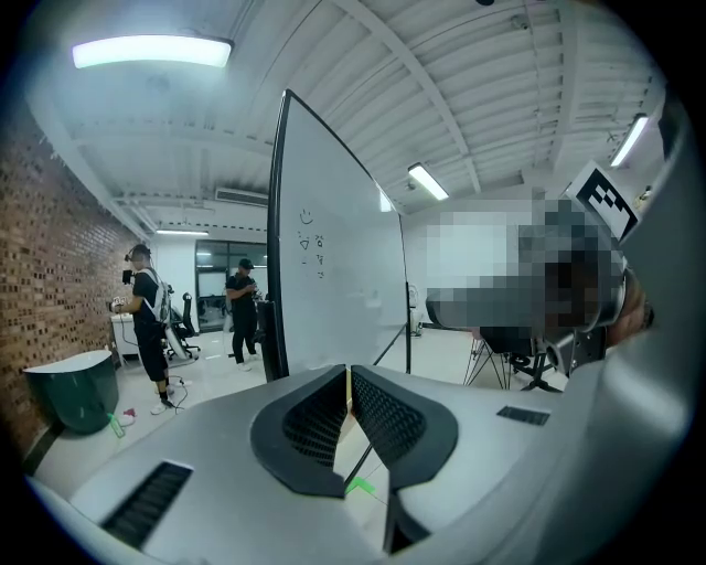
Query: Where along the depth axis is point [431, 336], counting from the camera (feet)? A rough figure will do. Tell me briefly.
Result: 10 ft or so.
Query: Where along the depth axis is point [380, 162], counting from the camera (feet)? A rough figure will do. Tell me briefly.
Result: 8 ft or so.
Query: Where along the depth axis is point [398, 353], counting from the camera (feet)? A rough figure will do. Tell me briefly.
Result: 8 ft or so.
